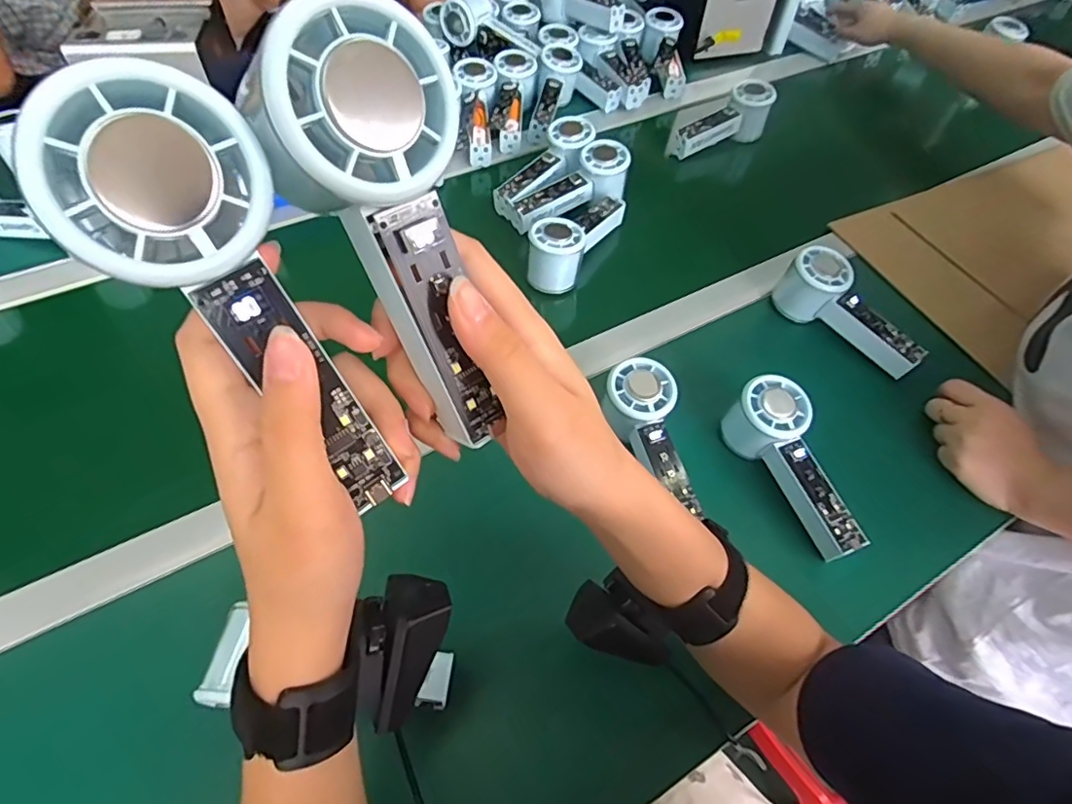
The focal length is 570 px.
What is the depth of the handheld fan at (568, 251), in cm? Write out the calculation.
Edge pixels: (607, 196), (537, 291)
Physical size ~ 12.9 cm
Size in pixels = sqrt((607 - 537)**2 + (291 - 196)**2) = 118 px
Depth = focal length * physical size / size in pixels = 570 * 12.9 / 118 = 62.3 cm
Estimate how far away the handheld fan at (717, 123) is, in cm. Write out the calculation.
Edge pixels: (666, 152), (777, 97)
Physical size ~ 16.5 cm
Size in pixels = sqrt((777 - 666)**2 + (152 - 97)**2) = 124 px
Depth = focal length * physical size / size in pixels = 570 * 16.5 / 124 = 75.8 cm
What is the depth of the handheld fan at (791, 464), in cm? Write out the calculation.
Edge pixels: (752, 378), (828, 561)
Physical size ~ 16.8 cm
Size in pixels = sqrt((828 - 752)**2 + (561 - 378)**2) = 198 px
Depth = focal length * physical size / size in pixels = 570 * 16.8 / 198 = 48.4 cm
